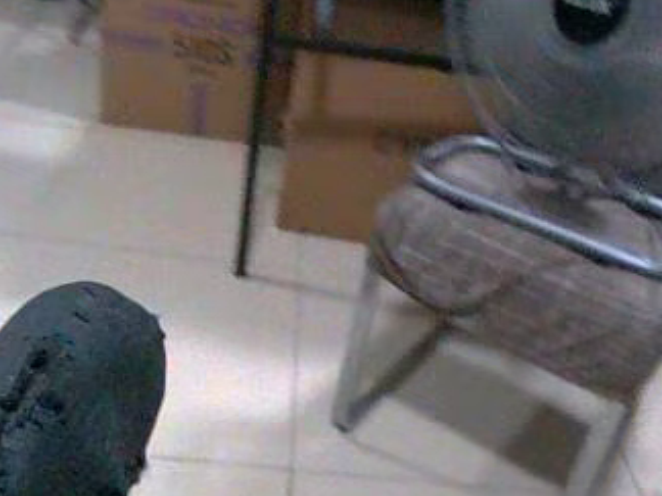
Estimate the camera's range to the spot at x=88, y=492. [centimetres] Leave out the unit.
7.5
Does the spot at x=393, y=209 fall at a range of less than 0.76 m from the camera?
No.
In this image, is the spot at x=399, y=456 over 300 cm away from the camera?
No.
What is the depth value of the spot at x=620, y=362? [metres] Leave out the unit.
0.947
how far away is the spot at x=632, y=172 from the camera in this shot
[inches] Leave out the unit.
41.7
